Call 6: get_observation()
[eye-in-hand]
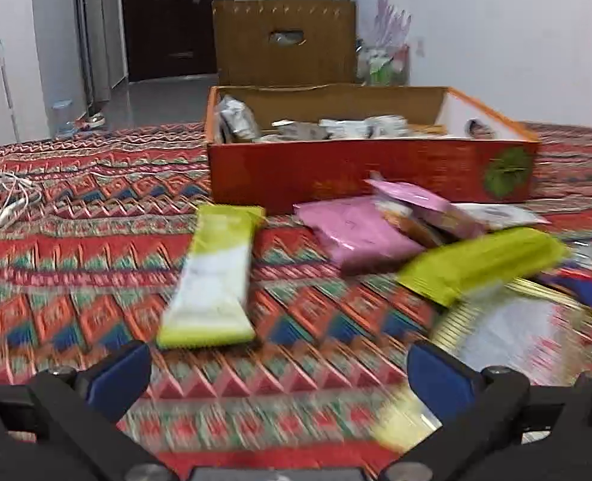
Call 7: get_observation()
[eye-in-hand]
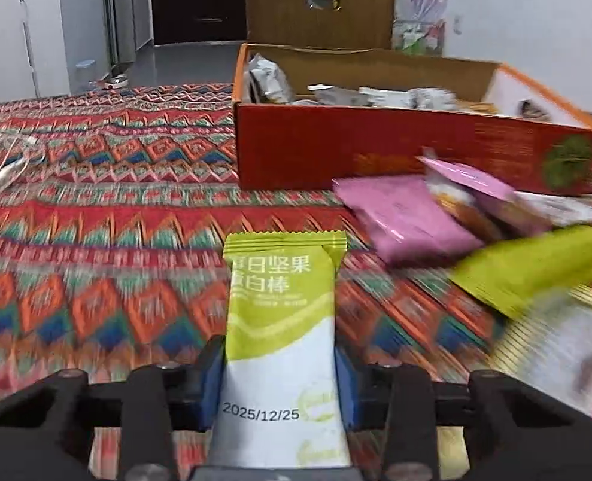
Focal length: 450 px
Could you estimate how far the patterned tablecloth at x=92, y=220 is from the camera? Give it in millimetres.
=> approximately 299 millimeters
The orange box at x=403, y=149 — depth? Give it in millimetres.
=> approximately 322 millimeters
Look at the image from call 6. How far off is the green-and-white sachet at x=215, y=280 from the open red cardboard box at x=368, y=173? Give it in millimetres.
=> approximately 173 millimeters
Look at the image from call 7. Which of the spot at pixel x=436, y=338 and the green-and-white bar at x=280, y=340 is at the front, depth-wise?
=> the green-and-white bar at x=280, y=340
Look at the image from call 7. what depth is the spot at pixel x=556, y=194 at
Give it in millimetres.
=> approximately 359 millimeters
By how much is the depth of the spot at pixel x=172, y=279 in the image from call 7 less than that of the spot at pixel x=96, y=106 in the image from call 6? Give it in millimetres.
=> 3237 millimeters
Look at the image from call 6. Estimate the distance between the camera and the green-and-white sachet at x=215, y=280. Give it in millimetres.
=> approximately 285 millimeters
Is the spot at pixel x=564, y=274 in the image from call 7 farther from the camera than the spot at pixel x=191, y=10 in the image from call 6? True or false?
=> false
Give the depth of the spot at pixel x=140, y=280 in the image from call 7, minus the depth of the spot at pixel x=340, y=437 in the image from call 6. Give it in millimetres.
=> 42 millimeters
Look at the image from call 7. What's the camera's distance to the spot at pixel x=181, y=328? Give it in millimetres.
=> approximately 223 millimeters
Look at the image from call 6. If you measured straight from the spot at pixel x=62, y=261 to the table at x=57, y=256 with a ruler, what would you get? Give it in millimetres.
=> approximately 9 millimeters
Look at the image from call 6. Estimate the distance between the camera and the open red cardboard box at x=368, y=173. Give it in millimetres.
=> approximately 384 millimeters
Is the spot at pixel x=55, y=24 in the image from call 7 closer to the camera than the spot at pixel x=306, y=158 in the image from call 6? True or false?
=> false
